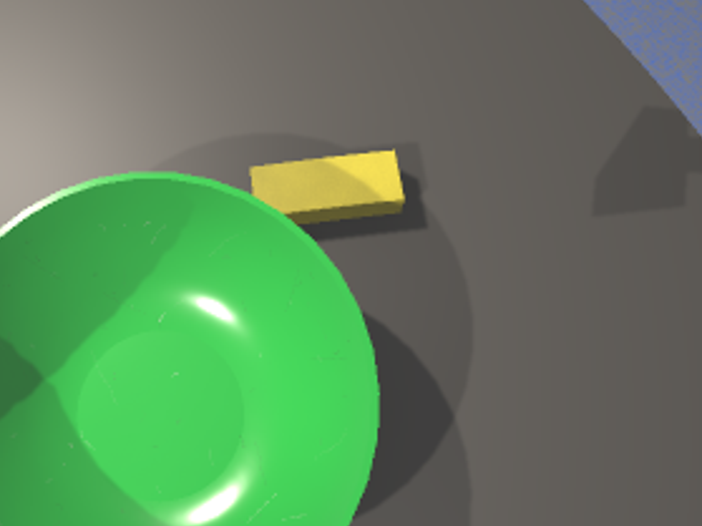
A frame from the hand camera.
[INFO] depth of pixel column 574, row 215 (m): 0.331
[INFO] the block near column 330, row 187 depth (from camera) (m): 0.311
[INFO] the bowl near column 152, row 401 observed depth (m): 0.290
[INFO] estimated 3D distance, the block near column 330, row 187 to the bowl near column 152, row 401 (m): 0.121
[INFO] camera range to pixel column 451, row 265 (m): 0.320
